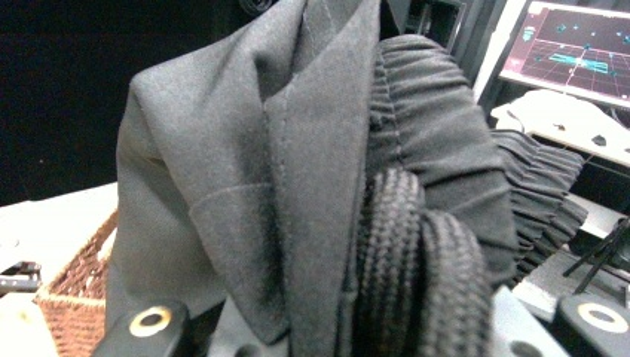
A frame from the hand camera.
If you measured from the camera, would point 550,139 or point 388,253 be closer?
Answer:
point 388,253
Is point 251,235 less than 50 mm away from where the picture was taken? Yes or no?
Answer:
no
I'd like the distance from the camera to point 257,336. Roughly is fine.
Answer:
66 mm
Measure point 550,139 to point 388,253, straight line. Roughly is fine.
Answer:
1559 mm
